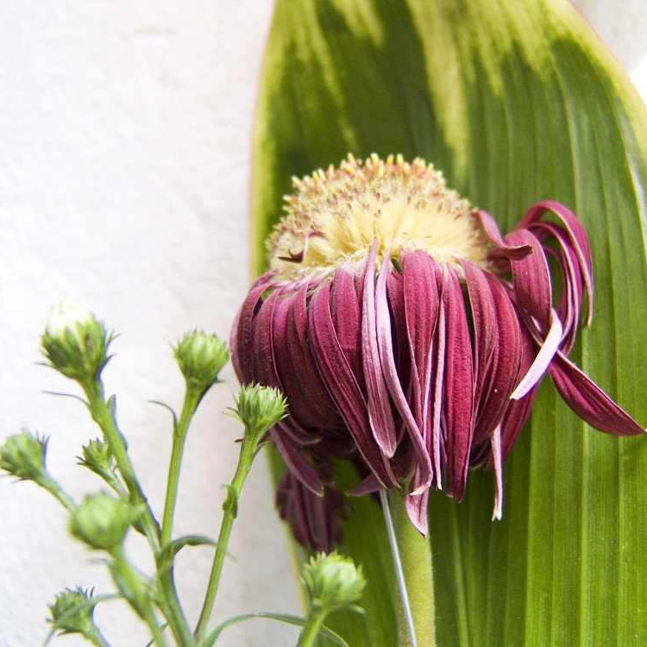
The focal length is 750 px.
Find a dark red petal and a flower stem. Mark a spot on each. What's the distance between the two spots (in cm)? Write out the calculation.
Dark red petal: pixel (398, 386), depth ~ 11.5 cm
Flower stem: pixel (228, 524), depth ~ 10.3 cm
Offset across the image ~ 2.9 cm
Depth offset = 11.5 - 10.3 = 1.2 cm
Total distance = sqrt(offset across the image**2 + depth offset**2) = sqrt(2.9**2 + 1.2**2) = 3.1 cm
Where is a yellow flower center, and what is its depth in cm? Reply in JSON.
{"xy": [372, 217], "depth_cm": 13.1}
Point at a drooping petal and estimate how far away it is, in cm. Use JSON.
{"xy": [455, 387], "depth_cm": 11.8}
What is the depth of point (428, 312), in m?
0.119
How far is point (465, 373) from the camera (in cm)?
11.9
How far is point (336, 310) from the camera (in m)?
0.121
